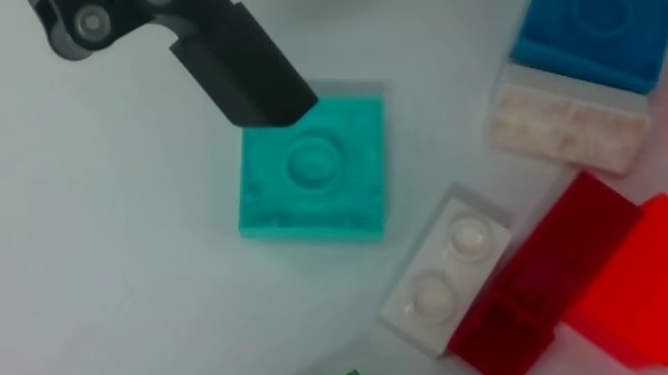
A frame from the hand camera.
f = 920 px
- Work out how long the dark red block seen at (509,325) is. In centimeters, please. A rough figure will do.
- 5 cm.
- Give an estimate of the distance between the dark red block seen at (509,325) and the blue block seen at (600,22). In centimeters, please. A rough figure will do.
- 7 cm.
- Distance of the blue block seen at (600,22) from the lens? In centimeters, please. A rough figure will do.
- 21 cm.
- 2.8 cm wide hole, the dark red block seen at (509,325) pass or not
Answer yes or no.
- Yes.
